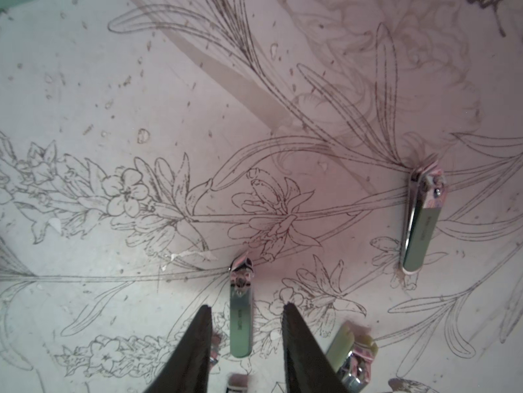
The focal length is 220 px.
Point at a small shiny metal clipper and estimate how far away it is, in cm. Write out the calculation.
Position in the image: (428, 184)
Endpoints: (417, 271), (431, 155)
Size in pixels = sqrt((431 - 417)^2 + (271 - 155)^2) = 117 px
Real size ≈ 6.0 cm
Distance = focal length * real size / size in pixels = 220 * 6.0 / 117 = 11.3 cm
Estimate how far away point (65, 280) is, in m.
0.11
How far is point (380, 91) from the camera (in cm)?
10.9
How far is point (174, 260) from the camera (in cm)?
11.3
